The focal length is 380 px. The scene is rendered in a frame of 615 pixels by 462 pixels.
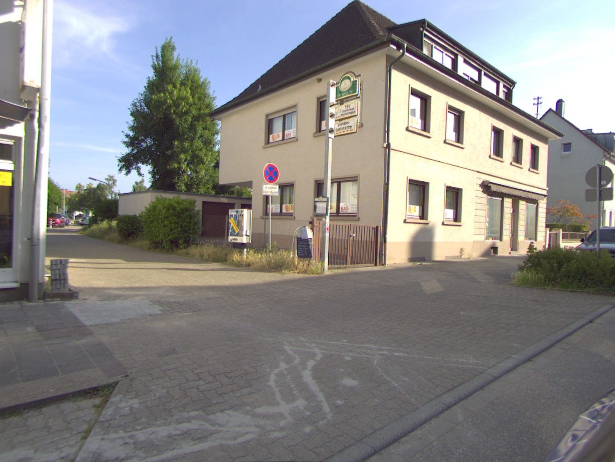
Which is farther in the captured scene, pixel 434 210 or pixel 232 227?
pixel 434 210

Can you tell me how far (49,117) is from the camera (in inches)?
234

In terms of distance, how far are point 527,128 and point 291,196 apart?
13.8 metres

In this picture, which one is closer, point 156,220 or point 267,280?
point 267,280

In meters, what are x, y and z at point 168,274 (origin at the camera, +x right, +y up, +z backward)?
(-3.49, -1.04, -9.38)

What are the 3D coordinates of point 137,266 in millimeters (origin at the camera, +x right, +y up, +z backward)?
(-4778, -960, -10437)

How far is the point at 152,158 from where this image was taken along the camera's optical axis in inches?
1205

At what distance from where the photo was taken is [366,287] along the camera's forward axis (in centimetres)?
866

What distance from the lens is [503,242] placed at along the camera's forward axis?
19.5 metres

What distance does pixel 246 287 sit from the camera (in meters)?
8.20

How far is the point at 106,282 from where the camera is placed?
802 cm

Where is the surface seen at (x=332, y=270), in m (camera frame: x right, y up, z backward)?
(0.70, -1.07, -10.90)

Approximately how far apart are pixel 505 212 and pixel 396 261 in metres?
9.47

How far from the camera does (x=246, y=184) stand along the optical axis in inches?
841

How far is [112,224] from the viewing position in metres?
22.9

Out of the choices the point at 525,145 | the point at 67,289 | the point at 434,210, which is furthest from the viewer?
the point at 525,145

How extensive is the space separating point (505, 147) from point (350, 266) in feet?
40.1

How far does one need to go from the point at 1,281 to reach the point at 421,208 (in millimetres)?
13009

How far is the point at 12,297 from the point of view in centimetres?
572

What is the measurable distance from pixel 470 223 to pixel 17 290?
16.3 meters

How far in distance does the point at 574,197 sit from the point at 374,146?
30.6m

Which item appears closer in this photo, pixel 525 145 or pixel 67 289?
pixel 67 289

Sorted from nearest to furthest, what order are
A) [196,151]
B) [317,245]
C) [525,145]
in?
[317,245] → [525,145] → [196,151]
